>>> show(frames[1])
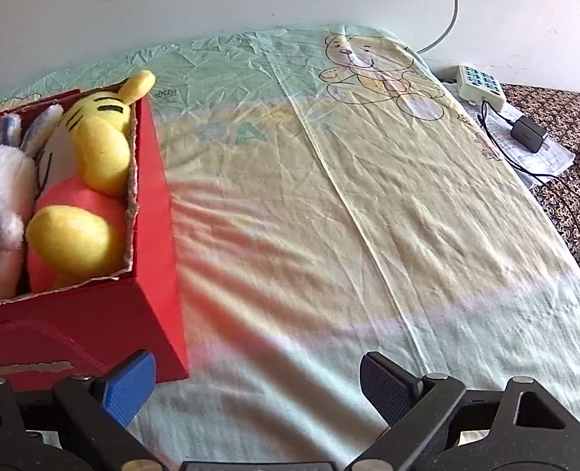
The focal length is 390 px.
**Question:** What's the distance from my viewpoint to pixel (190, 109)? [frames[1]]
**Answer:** 47.0 centimetres

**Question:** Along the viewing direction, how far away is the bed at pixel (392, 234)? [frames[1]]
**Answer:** 34.8 centimetres

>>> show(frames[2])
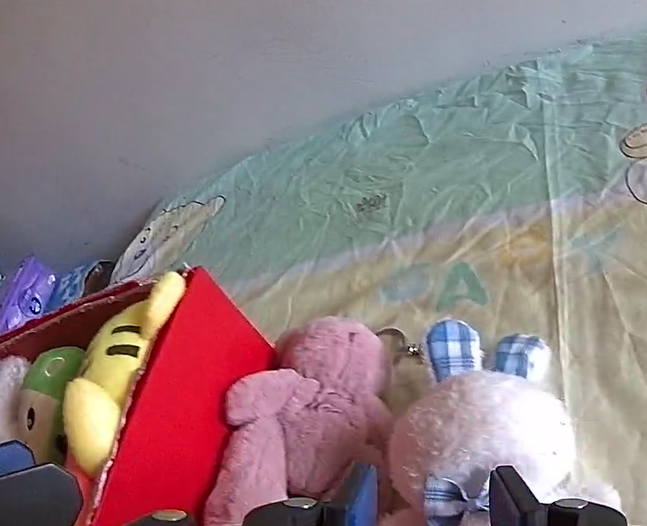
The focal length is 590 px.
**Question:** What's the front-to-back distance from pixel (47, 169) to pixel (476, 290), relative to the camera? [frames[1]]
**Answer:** 9.4 centimetres

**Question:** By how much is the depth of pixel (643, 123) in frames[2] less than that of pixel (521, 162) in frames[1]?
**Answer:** 20.1 centimetres

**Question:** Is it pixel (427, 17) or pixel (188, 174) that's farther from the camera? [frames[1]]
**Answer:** Pixel (427, 17)

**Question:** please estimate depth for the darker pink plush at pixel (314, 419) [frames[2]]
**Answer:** 29.2 centimetres

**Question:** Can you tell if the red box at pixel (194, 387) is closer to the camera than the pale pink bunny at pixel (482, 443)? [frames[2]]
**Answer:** No

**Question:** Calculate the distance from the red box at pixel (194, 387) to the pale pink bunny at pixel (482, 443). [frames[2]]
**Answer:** 14.3 centimetres

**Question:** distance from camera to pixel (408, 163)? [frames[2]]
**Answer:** 53.4 centimetres

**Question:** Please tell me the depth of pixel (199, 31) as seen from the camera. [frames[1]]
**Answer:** 60.7 centimetres

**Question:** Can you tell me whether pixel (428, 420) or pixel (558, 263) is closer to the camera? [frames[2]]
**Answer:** Pixel (428, 420)

